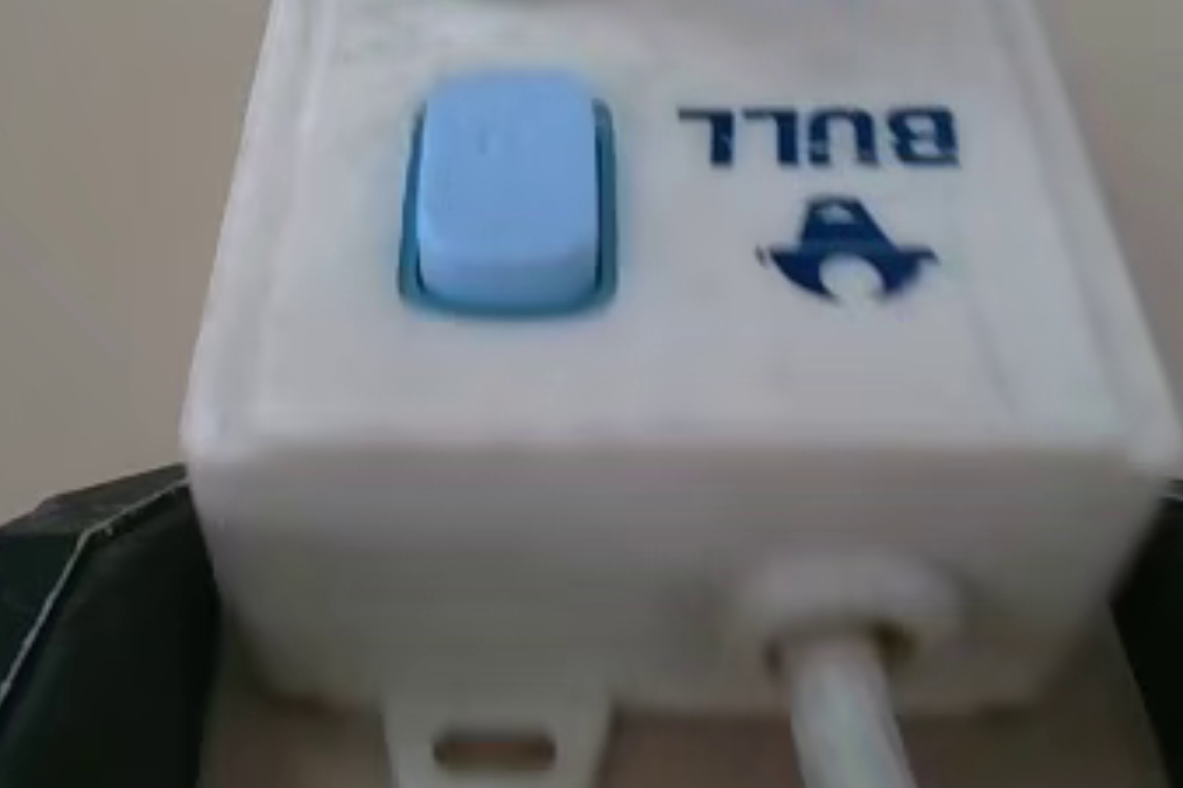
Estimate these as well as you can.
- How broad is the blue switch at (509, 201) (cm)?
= 1.2
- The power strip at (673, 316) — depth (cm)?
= 7.9
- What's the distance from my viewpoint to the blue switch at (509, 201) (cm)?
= 8.3
